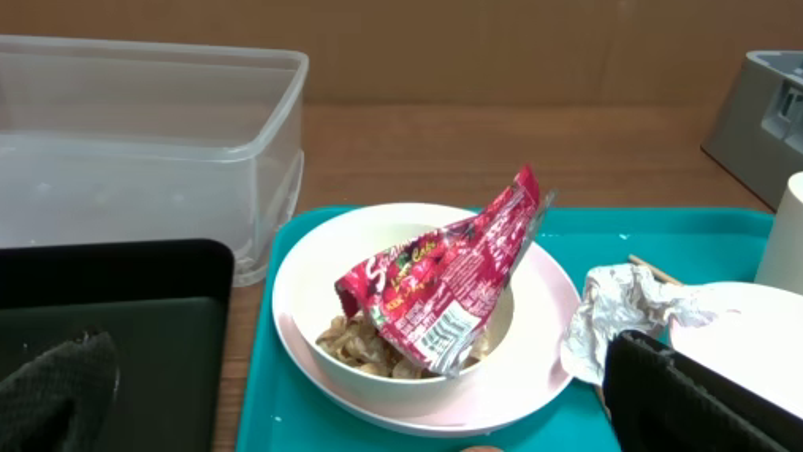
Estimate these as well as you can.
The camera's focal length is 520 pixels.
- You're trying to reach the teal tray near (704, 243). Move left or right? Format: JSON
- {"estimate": "right"}
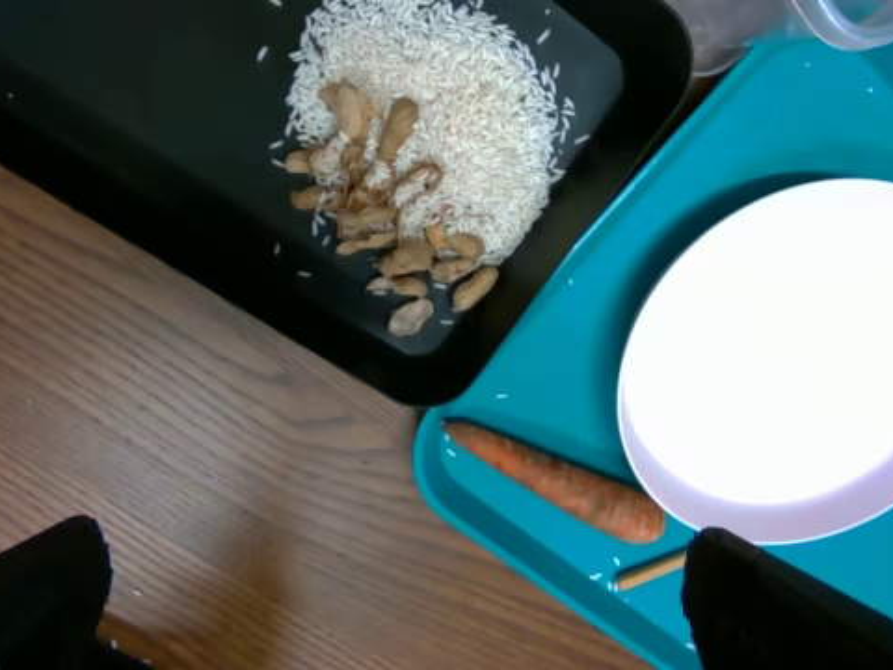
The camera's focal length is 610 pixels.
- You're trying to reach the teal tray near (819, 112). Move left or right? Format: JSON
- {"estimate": "right"}
